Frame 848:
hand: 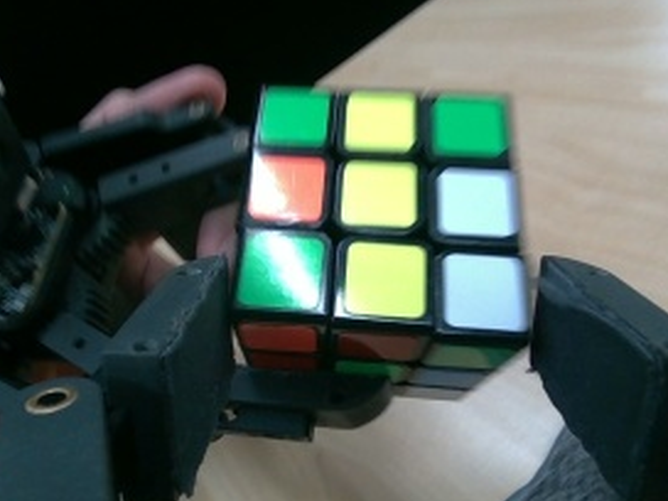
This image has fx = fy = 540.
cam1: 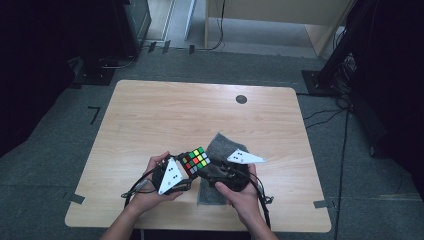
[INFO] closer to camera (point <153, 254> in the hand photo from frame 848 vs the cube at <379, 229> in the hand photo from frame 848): the cube at <379, 229> in the hand photo from frame 848
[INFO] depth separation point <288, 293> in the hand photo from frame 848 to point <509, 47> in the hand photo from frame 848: 32.5 centimetres
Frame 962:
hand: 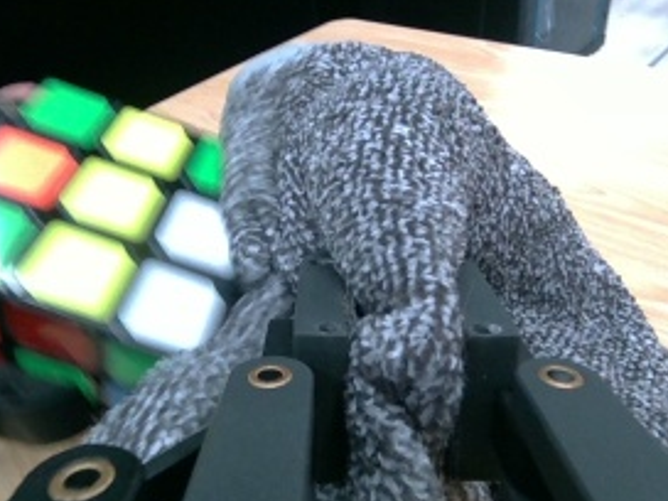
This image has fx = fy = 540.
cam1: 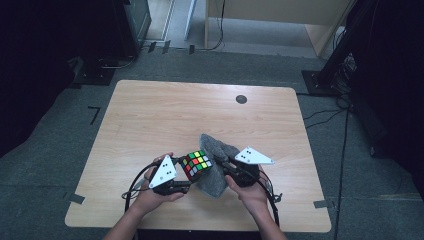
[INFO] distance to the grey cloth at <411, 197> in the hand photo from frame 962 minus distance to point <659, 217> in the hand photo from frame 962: -20.8 centimetres
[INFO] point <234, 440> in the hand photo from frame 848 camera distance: 25.2 centimetres
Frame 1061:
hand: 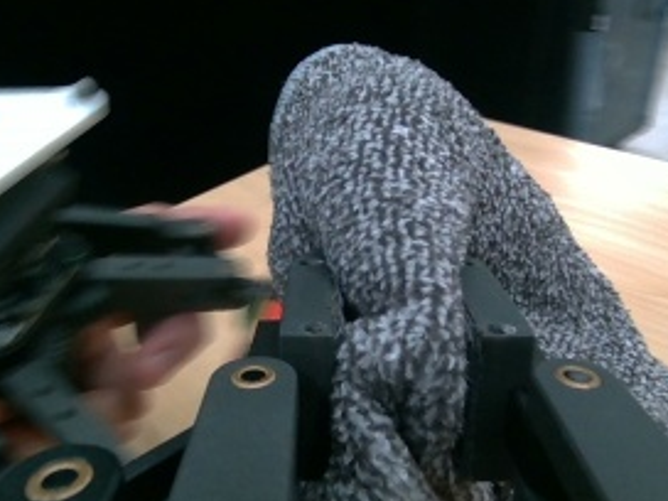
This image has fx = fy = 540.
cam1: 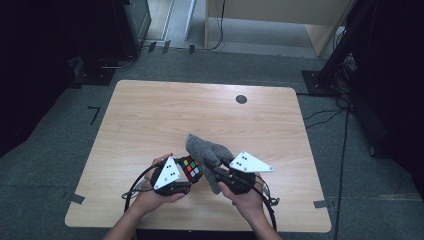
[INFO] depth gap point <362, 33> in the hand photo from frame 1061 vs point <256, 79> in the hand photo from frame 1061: 19.4 centimetres
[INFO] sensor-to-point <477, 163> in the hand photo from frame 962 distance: 10.9 centimetres
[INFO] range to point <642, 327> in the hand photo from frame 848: 6.5 centimetres
